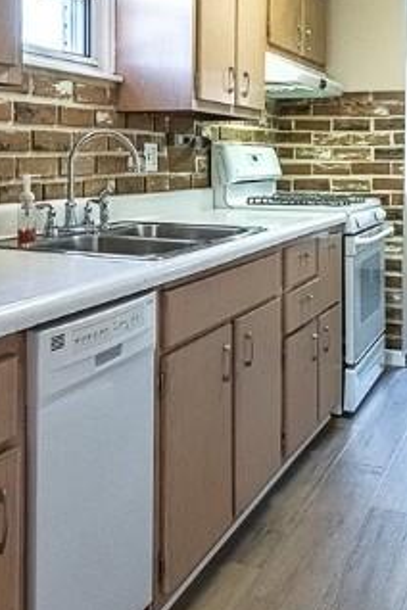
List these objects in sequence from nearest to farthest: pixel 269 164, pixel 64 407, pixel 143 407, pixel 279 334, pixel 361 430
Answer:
pixel 64 407 < pixel 143 407 < pixel 279 334 < pixel 361 430 < pixel 269 164

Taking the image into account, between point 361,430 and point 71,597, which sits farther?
point 361,430

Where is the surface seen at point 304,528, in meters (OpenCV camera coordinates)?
(0.33, 0.73, 2.71)

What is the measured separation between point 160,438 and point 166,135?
1.73 meters

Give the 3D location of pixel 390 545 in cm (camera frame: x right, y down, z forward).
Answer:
(58, 75, 259)

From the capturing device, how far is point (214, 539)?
235cm

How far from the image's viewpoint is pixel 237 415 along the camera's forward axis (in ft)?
8.14

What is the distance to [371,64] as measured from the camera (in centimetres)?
467

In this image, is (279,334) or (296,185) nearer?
(279,334)

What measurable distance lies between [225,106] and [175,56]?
1.22 feet

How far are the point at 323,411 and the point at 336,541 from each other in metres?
0.98

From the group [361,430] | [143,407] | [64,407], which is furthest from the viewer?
[361,430]

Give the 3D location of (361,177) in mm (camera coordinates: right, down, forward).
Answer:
(896, -716, 4754)

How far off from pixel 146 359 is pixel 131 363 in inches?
3.2

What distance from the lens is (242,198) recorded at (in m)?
4.07

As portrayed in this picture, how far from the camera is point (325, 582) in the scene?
92.9 inches

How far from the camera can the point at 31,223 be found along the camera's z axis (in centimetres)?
242

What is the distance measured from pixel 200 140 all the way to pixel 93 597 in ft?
8.29

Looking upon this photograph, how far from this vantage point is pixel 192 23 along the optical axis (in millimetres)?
2911

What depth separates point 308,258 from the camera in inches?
126

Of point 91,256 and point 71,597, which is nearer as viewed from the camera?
point 71,597

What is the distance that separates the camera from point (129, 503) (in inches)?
71.6

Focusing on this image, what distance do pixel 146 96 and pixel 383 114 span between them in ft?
7.00
